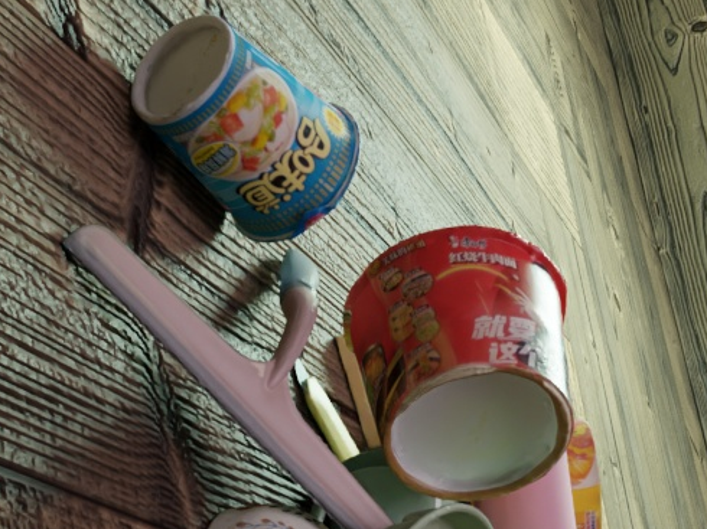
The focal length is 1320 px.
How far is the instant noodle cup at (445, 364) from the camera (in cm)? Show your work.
Opposite edges: (459, 226), (459, 501)
True size ~ 16.0 cm
Size in pixels = 501 - 226 = 275 px
Depth = focal length * true size / size in pixels = 1320 * 16.0 / 275 = 76.8 cm
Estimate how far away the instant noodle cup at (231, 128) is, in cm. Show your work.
Opposite edges: (160, 37), (332, 210)
True size ~ 14.0 cm
Size in pixels = sqrt((332 - 160)**2 + (210 - 37)**2) = 244 px
Depth = focal length * true size / size in pixels = 1320 * 14.0 / 244 = 75.7 cm
